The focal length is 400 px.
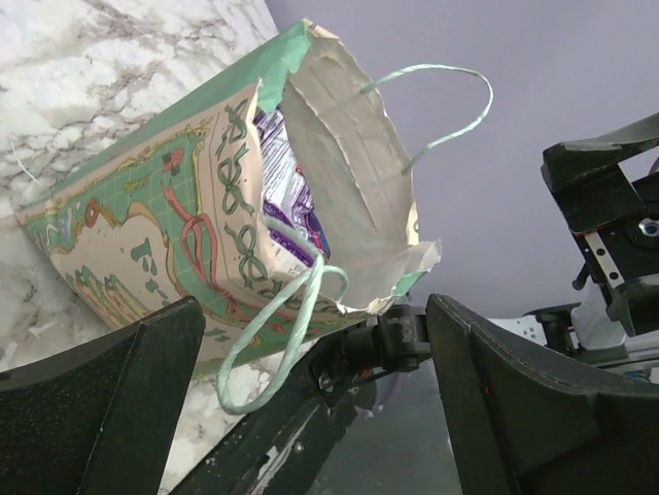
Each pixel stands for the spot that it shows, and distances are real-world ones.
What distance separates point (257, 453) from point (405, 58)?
69.3 centimetres

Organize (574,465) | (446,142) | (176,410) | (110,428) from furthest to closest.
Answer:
(446,142), (176,410), (110,428), (574,465)

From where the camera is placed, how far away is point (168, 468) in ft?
1.163

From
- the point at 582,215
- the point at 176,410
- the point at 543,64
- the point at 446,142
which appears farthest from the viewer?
the point at 446,142

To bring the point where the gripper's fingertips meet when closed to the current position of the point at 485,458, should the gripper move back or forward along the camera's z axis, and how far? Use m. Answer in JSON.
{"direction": "back", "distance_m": 0.054}

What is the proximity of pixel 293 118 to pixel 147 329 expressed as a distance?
0.263 meters

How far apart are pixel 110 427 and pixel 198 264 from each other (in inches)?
4.33

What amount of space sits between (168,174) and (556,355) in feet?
0.613

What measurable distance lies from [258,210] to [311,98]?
185 millimetres

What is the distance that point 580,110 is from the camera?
2.153 ft

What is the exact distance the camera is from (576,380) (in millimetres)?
71

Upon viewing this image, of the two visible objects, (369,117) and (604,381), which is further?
(369,117)

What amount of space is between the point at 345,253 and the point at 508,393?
0.948 ft

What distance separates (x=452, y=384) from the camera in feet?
0.395

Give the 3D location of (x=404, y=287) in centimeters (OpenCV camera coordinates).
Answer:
(4.5, 2.2, 25.9)

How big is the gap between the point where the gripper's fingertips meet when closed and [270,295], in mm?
39

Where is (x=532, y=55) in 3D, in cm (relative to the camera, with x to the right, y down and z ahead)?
(33.1, -32.7, 66.2)

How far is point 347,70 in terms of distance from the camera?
0.299 meters

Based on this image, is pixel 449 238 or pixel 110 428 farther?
pixel 449 238

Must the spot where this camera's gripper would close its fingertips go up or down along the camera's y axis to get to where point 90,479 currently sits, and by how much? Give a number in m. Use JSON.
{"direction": "down", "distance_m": 0.026}

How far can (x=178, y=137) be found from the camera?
209 millimetres

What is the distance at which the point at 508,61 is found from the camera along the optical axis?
680 mm

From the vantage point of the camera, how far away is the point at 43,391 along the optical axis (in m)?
0.067

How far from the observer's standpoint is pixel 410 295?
0.889m

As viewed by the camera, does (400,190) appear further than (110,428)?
Yes

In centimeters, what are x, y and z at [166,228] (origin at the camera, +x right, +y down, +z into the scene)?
(-8.4, -1.2, 20.3)

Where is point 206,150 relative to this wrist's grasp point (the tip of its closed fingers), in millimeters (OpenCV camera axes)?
(-52, -67, 39)
